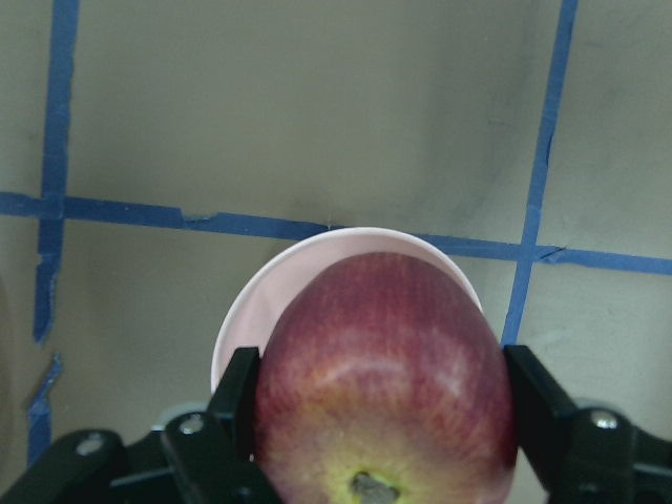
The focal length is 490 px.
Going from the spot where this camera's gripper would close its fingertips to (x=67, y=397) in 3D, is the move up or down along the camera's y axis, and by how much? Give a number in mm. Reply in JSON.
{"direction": "down", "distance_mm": 32}

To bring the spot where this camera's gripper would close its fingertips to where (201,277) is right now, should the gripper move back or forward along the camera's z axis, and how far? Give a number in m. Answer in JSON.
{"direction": "forward", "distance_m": 0.081}

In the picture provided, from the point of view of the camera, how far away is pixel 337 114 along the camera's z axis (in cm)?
24.3

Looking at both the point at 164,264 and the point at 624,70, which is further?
the point at 624,70

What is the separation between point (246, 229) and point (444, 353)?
0.147 meters

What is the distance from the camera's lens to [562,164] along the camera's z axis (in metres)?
0.278

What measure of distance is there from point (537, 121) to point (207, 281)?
0.642ft

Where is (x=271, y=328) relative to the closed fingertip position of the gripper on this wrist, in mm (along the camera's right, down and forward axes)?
(-41, -7, 40)

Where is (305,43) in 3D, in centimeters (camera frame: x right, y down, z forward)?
(-1.9, -9.8, 23.4)

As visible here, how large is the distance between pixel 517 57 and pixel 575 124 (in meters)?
0.052

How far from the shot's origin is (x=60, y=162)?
0.217 m

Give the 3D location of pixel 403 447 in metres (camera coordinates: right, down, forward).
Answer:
(0.014, 0.046, 0.113)

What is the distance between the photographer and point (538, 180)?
0.276 metres

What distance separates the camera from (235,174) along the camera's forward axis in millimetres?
236

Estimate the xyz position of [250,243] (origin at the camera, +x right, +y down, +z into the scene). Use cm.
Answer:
(-4.7, -0.3, 24.3)

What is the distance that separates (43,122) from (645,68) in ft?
1.031

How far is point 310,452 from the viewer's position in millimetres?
117

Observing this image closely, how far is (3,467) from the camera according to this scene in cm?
23.3

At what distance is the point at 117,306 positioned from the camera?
0.233 meters

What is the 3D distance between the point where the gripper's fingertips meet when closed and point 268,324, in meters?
0.057

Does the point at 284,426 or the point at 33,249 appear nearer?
the point at 284,426

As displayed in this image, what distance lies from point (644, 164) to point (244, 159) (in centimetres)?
23.3

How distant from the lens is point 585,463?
88 millimetres

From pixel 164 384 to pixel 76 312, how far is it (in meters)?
0.054

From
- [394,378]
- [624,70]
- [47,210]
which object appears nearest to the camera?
[394,378]

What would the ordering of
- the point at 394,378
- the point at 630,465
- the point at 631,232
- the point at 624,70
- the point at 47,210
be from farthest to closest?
the point at 631,232, the point at 624,70, the point at 47,210, the point at 394,378, the point at 630,465

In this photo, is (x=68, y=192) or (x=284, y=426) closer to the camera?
(x=284, y=426)
